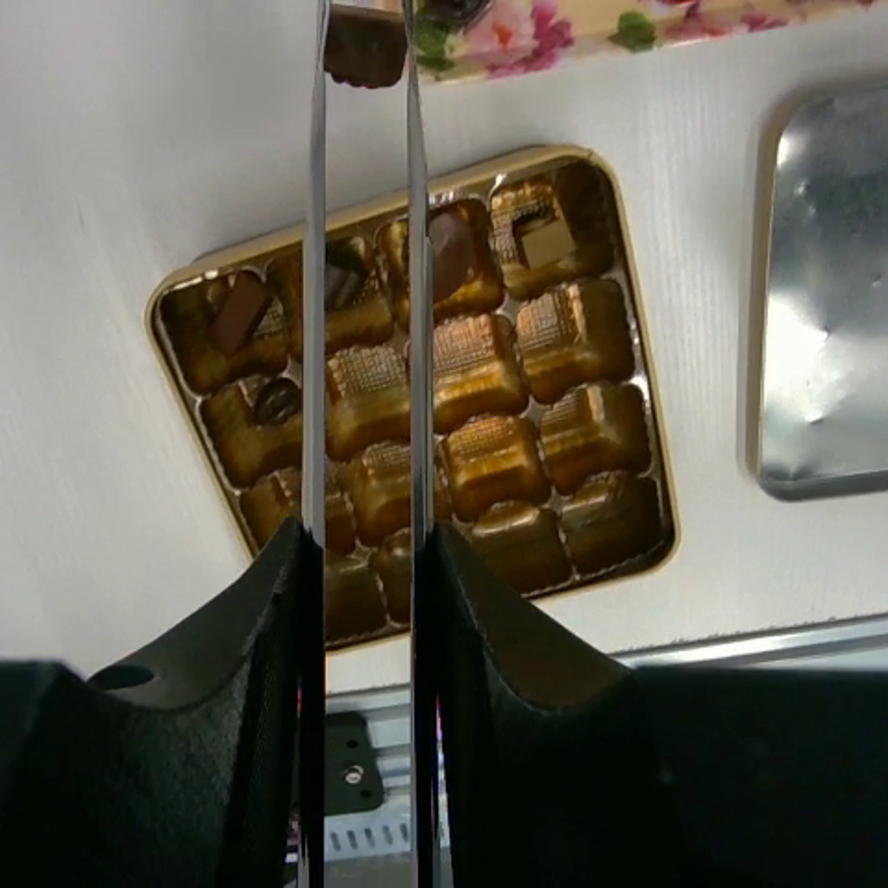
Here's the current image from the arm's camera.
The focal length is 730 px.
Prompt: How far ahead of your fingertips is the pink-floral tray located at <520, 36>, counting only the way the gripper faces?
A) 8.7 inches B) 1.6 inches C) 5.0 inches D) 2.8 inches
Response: A)

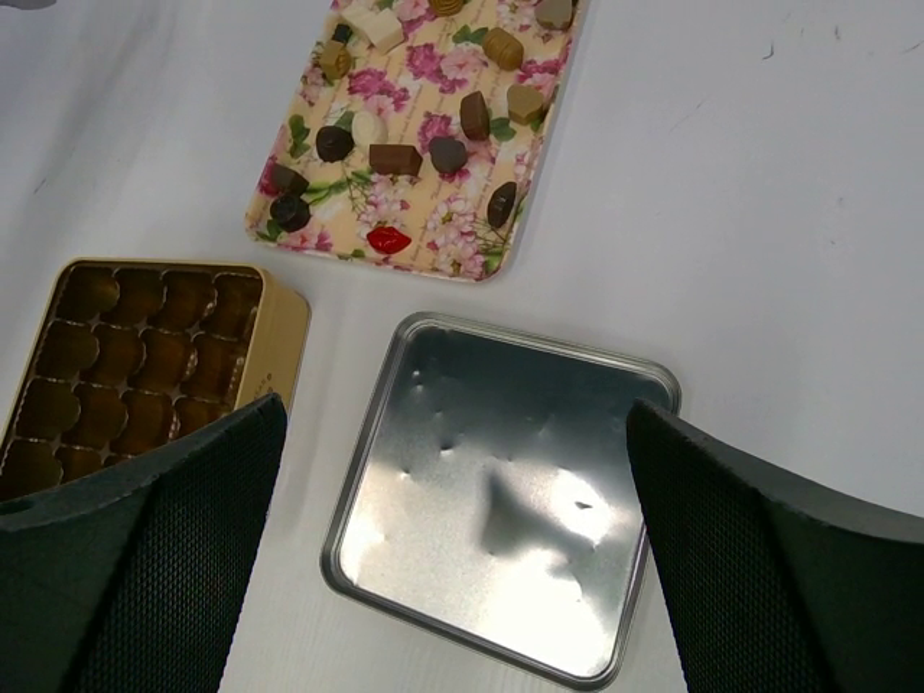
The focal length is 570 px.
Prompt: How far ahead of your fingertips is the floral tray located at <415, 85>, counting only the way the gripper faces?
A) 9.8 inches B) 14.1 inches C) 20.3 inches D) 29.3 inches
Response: B)

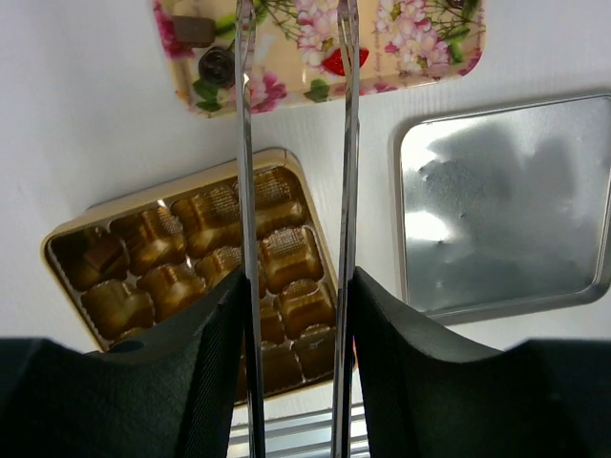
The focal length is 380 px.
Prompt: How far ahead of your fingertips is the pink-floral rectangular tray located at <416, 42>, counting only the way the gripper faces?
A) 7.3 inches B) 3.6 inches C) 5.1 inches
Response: A)

